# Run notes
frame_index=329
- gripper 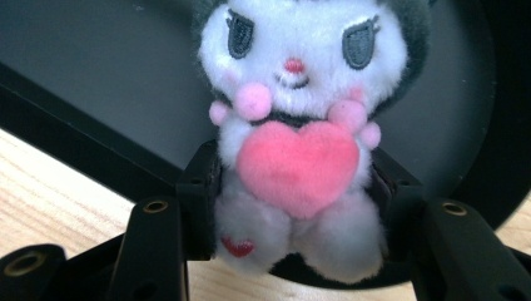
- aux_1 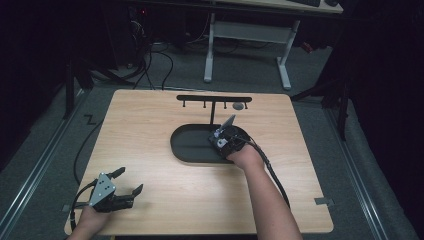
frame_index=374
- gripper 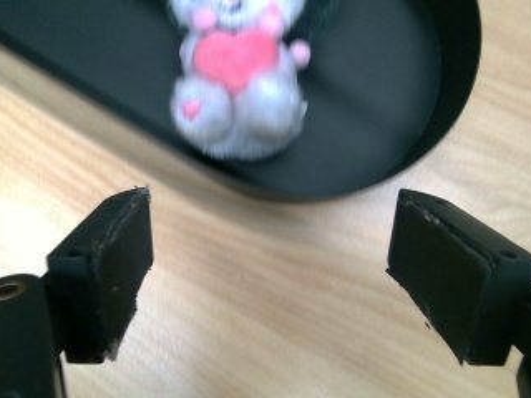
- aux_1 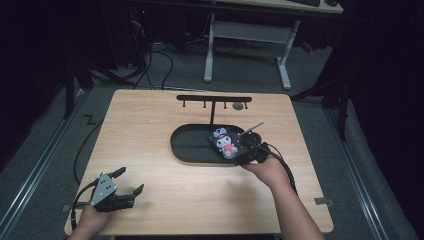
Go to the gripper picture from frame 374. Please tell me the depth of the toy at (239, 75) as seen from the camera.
13.2 cm
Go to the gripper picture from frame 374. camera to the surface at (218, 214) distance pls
17.3 cm
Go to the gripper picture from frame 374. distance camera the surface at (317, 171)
17.8 cm
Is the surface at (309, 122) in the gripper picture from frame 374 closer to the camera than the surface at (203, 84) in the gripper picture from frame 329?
no
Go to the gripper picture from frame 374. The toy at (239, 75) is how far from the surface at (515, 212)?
15.3 cm
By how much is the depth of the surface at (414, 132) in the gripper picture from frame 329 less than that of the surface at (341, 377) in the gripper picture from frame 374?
4.1 cm
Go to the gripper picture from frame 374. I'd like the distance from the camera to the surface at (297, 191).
17.6 cm
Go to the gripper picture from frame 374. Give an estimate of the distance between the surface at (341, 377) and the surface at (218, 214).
9.5 cm
